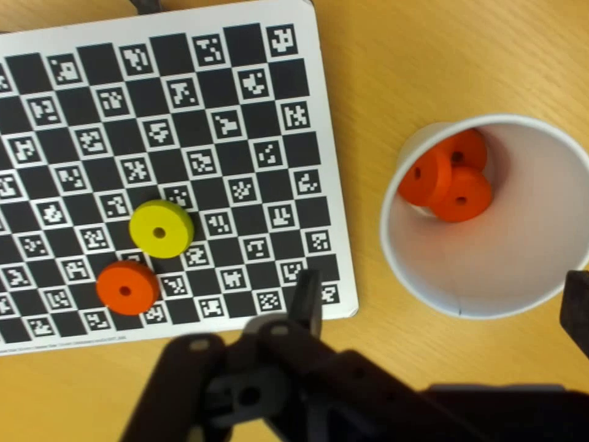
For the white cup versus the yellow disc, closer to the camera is the white cup.
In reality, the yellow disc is 37 millimeters wide.
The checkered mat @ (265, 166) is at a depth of 267 millimeters.
